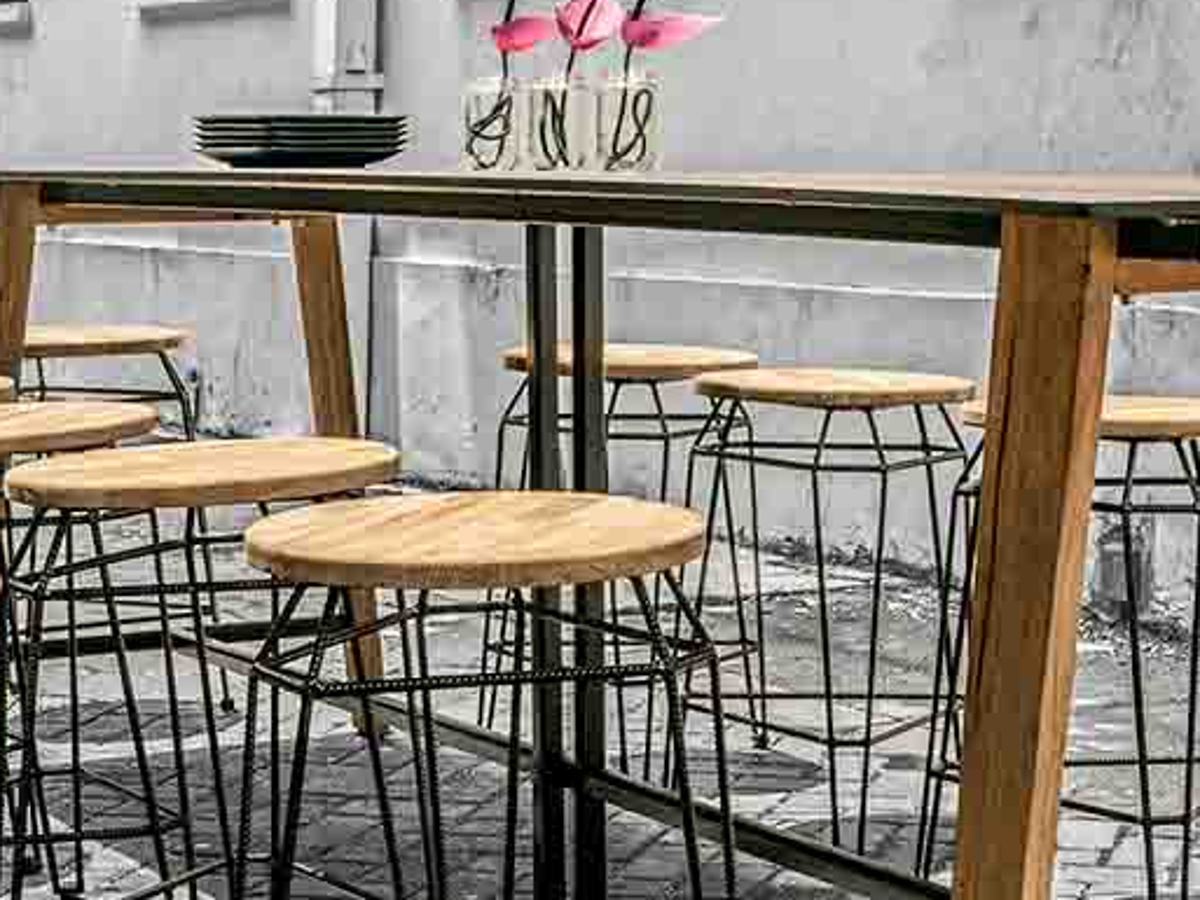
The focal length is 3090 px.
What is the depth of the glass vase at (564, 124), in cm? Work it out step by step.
Edges: (564, 77), (564, 171)
True size ≈ 15.1 cm
Size in pixels = 171 - 77 = 94 px
Depth = focal length * true size / size in pixels = 3090 * 15.1 / 94 = 496.4 cm
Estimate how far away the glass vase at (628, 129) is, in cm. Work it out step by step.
Edges: (628, 75), (628, 171)
True size ≈ 15.1 cm
Size in pixels = 171 - 75 = 96 px
Depth = focal length * true size / size in pixels = 3090 * 15.1 / 96 = 486.0 cm
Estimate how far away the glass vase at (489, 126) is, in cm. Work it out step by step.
Edges: (493, 81), (493, 172)
True size ≈ 15.3 cm
Size in pixels = 172 - 81 = 91 px
Depth = focal length * true size / size in pixels = 3090 * 15.3 / 91 = 519.5 cm
